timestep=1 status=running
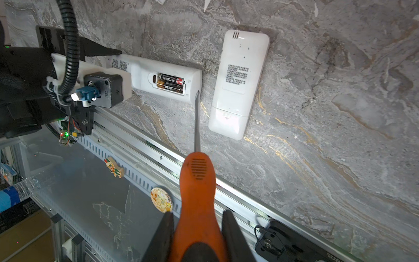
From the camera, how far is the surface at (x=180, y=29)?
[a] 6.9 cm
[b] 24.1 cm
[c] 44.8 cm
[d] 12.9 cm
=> [b] 24.1 cm
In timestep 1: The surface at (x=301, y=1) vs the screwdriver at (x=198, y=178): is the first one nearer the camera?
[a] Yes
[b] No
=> [b] No
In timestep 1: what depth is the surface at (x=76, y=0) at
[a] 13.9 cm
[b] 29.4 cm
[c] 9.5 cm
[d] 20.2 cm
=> [b] 29.4 cm
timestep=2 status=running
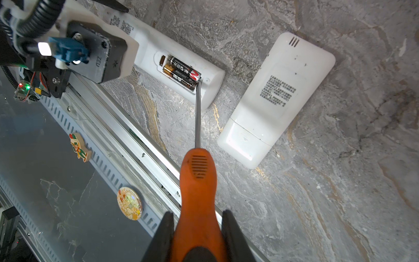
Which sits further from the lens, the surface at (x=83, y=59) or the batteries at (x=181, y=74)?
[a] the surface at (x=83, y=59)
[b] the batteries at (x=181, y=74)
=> [b] the batteries at (x=181, y=74)
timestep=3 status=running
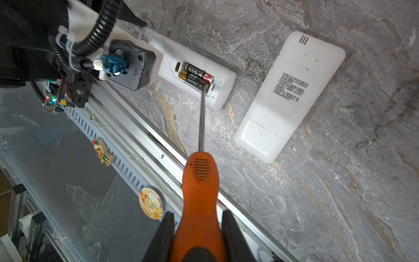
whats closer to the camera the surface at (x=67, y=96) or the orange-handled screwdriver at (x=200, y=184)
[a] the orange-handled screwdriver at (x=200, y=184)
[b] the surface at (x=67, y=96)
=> [a] the orange-handled screwdriver at (x=200, y=184)
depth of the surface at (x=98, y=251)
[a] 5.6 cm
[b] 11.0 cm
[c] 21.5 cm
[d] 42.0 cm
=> [d] 42.0 cm
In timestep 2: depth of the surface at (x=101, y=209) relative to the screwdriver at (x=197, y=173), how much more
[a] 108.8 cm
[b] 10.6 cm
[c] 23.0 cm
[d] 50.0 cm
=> [c] 23.0 cm
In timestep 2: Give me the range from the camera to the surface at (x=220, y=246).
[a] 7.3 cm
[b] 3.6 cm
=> [a] 7.3 cm
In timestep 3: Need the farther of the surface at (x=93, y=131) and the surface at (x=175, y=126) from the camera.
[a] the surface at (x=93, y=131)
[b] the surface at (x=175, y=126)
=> [a] the surface at (x=93, y=131)
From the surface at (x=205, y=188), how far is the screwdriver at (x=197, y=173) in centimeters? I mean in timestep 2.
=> 0.9 cm
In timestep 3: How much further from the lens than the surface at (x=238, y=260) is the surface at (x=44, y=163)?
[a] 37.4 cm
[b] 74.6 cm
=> [a] 37.4 cm
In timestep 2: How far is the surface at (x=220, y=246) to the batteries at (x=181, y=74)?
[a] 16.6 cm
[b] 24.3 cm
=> [a] 16.6 cm
